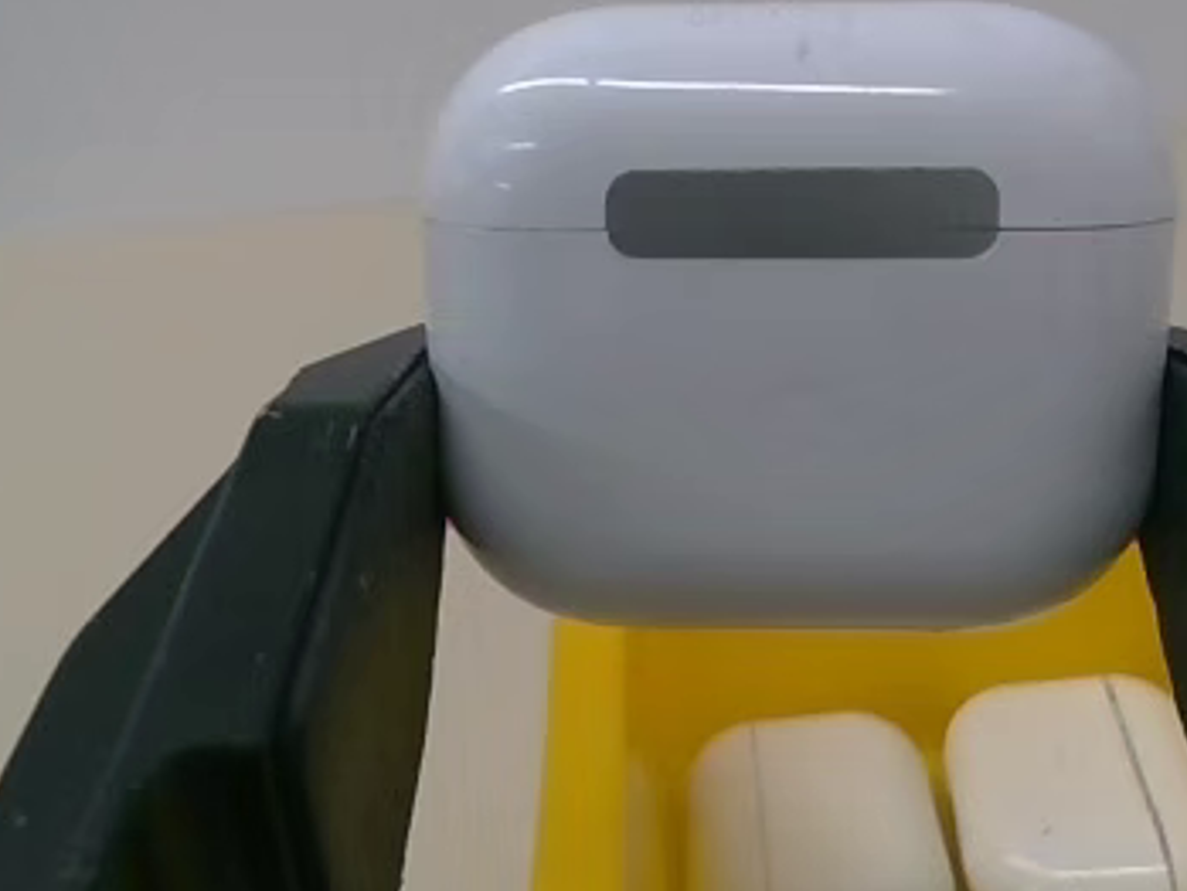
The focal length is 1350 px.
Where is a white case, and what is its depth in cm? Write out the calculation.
Pixel: (804, 280)
Edges: (430, 314), (1164, 314)
Apparent size = 1164 - 430 = 734 px
Actual size: about 4.8 cm
Depth = focal length * actual size / apparent size = 1350 * 4.8 / 734 = 8.8 cm
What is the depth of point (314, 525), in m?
0.070
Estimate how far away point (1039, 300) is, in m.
0.084
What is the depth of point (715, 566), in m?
0.090
